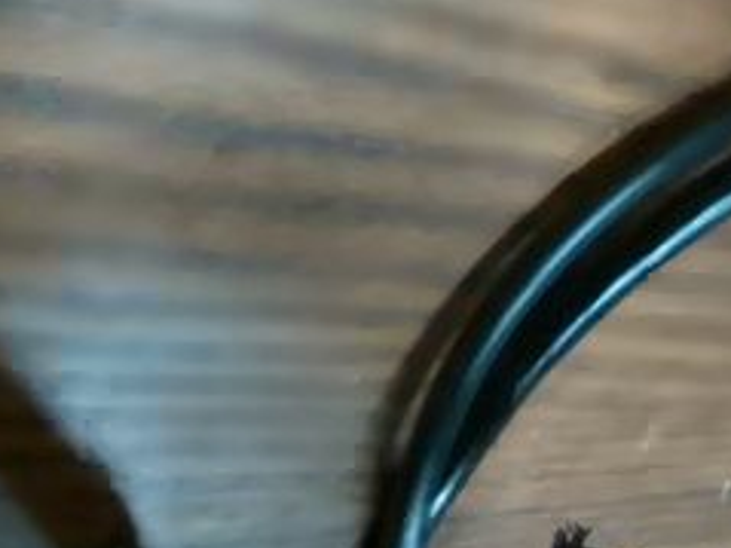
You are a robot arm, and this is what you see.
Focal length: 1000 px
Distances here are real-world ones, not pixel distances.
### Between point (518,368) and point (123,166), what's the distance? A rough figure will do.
Estimated: 5 centimeters.

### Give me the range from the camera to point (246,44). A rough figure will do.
Roughly 7 centimeters.

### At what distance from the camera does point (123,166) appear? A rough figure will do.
I'd estimate 8 centimeters.

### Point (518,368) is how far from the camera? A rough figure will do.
Around 10 centimeters.

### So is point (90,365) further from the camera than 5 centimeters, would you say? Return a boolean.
True

